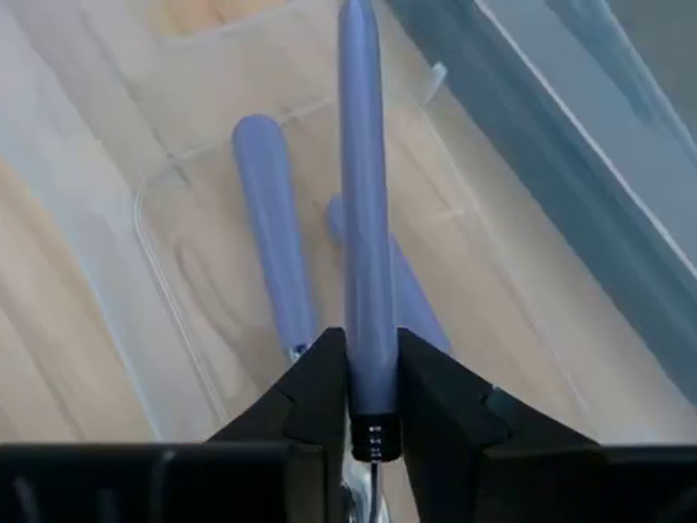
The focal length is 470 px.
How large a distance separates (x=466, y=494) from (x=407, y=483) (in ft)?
0.34

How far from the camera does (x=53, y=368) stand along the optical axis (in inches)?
5.93

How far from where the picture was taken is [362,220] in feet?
0.32

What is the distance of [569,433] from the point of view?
0.06 meters

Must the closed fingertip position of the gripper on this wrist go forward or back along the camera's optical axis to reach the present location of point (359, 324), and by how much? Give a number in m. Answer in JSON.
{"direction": "back", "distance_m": 0.017}

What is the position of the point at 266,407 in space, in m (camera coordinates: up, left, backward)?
(-0.021, 0.012, -0.067)

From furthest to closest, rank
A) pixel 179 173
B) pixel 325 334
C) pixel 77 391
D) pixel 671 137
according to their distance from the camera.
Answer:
pixel 671 137, pixel 179 173, pixel 77 391, pixel 325 334

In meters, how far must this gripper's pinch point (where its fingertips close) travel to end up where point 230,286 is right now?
0.07

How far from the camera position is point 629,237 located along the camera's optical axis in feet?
0.57

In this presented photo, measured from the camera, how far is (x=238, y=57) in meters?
0.19

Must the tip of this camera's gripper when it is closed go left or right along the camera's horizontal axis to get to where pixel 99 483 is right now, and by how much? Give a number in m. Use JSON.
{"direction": "left", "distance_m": 0.025}

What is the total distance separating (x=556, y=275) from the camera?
7.33 inches

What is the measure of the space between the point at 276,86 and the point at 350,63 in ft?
0.29

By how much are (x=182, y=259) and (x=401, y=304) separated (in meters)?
0.08

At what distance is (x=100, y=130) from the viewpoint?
171 millimetres

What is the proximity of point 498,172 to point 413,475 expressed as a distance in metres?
0.14

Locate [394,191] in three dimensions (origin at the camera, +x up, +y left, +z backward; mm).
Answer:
(27, -17, -183)

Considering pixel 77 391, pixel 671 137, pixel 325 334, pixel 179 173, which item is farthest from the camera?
pixel 671 137

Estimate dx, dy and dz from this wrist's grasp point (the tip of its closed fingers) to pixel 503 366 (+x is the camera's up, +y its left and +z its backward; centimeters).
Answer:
(-1.9, -5.0, -6.5)

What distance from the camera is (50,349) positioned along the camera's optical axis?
15.2cm

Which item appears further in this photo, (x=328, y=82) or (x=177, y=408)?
(x=328, y=82)

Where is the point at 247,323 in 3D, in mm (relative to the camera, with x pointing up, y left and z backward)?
(-22, 35, -164)

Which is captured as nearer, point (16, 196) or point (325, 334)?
point (325, 334)

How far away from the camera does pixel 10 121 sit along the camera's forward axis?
0.17 meters

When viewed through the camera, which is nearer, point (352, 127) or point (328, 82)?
point (352, 127)

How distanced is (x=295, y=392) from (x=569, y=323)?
14.4 centimetres

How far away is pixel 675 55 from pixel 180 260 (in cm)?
24.3
